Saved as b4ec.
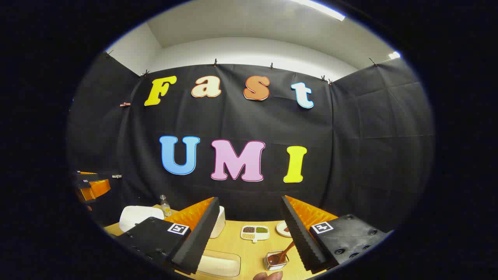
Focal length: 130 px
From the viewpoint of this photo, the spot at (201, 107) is 0.86 m away.
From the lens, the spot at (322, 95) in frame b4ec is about 0.97 m away.
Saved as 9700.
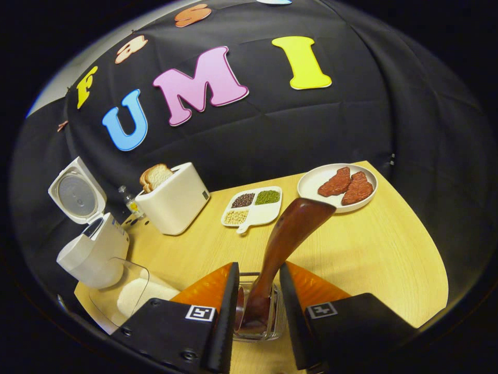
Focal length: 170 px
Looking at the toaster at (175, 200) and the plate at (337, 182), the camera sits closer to the plate.
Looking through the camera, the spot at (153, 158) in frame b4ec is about 0.73 m away.
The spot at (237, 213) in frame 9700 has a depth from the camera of 0.44 m.
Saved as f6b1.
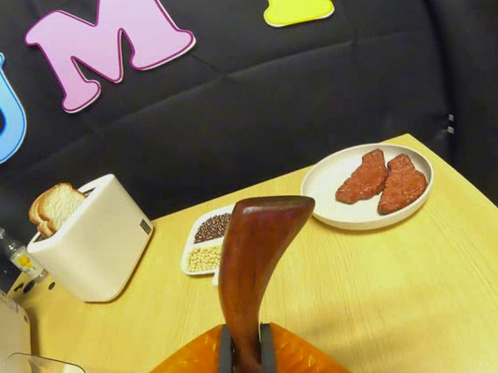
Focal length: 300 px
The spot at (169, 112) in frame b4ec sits 0.78 m from the camera.
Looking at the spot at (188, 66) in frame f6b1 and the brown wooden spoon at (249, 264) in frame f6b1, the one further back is the spot at (188, 66) in frame f6b1.
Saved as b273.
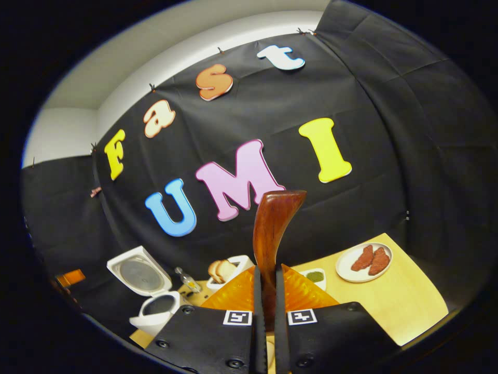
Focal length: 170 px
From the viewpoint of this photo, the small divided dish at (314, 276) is 0.48 m away.
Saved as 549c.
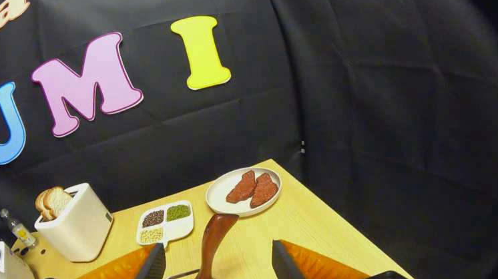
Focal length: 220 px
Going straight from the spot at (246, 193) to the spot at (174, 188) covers 0.36 m.
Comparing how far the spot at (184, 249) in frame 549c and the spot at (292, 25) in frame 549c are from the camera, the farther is the spot at (292, 25) in frame 549c.
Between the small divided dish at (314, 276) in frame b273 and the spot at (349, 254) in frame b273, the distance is 0.16 m.
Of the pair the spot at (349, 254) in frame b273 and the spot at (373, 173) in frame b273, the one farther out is the spot at (373, 173) in frame b273.
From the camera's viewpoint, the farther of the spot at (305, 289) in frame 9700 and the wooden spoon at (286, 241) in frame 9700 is the wooden spoon at (286, 241) in frame 9700.
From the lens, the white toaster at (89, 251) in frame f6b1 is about 0.40 m away.
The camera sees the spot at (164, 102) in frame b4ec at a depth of 0.76 m.
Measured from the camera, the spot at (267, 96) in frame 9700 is 0.51 m away.
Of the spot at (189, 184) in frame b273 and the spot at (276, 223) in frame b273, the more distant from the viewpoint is the spot at (189, 184) in frame b273.
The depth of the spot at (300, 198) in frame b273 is 0.10 m.
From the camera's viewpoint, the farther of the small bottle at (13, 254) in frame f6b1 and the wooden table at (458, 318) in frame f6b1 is the small bottle.
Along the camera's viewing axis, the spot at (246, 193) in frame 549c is 0.52 m out.
